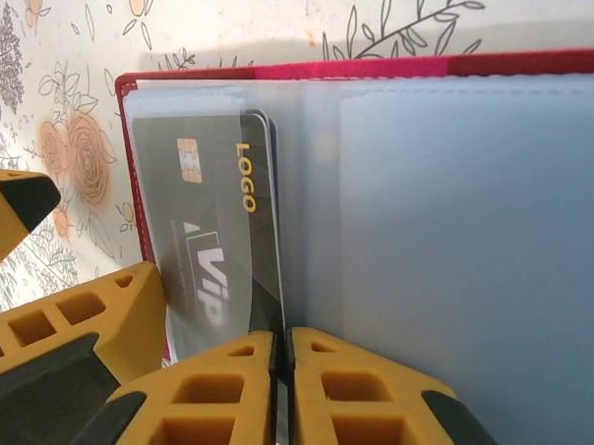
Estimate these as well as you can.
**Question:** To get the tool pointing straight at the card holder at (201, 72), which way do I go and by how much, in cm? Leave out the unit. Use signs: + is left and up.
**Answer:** (2.3, 5.9)

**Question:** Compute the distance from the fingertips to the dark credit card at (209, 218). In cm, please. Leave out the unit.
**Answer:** 3.8

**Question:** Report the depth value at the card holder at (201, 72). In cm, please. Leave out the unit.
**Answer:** 10.7

